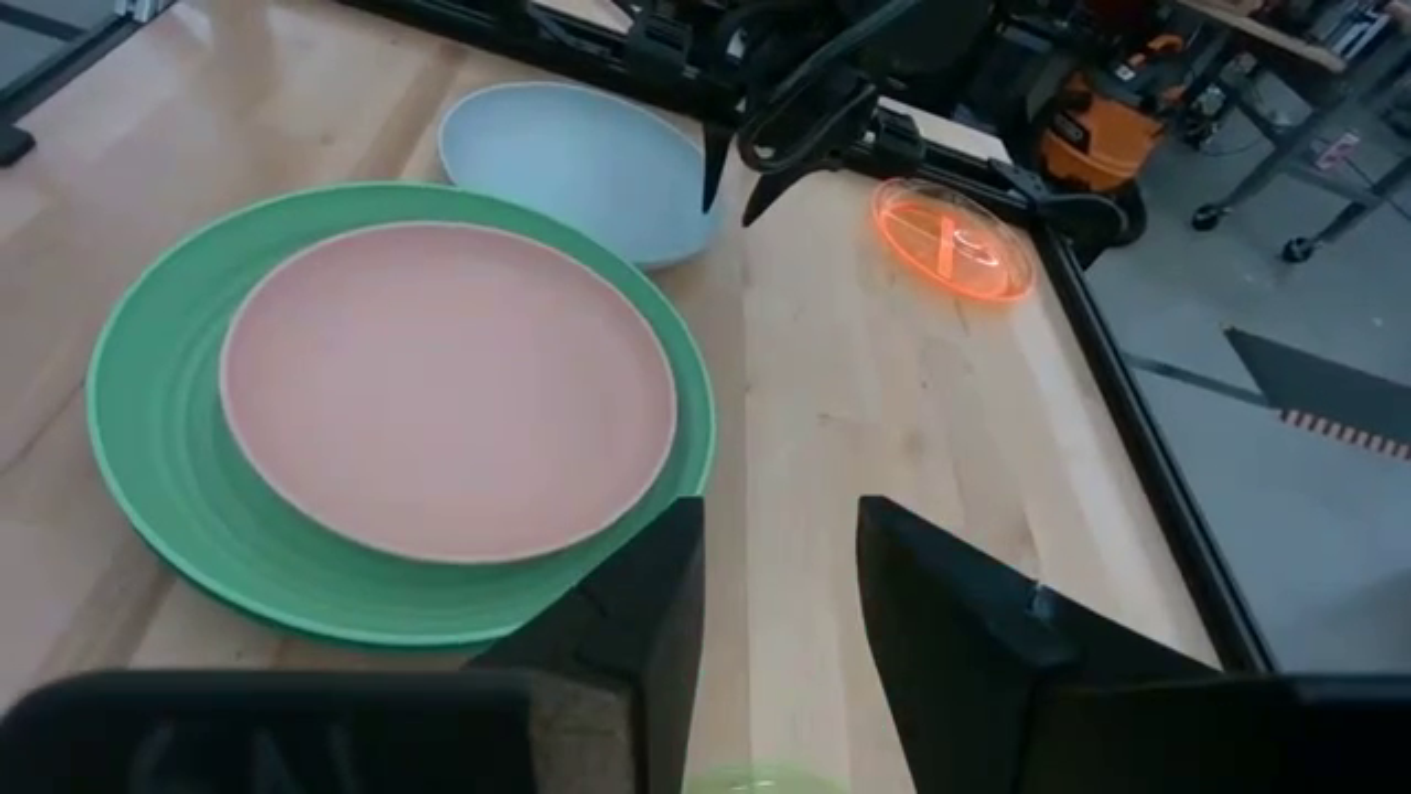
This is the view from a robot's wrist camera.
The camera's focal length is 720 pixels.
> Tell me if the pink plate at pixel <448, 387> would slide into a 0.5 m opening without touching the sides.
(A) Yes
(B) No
(A)
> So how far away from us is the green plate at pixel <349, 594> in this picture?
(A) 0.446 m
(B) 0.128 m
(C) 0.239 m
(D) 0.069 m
(C)
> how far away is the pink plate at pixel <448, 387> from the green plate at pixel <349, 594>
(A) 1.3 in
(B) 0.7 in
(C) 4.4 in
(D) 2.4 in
(C)
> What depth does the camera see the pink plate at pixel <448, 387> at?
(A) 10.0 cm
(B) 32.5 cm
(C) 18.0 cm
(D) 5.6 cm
(B)
